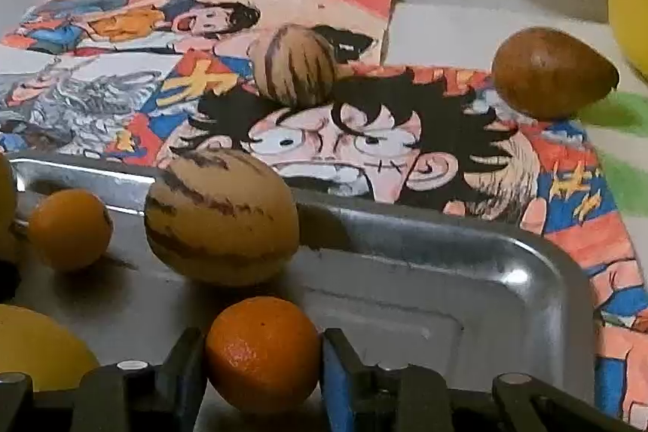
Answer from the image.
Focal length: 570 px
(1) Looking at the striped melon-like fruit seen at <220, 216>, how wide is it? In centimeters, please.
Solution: roughly 5.2 centimeters
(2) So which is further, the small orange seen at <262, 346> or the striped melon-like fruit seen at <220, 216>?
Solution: the striped melon-like fruit
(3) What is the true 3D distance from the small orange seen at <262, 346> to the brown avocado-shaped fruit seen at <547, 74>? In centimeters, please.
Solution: roughly 23.2 centimeters
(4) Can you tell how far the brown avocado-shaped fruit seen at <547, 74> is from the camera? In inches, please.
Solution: roughly 10.7 inches
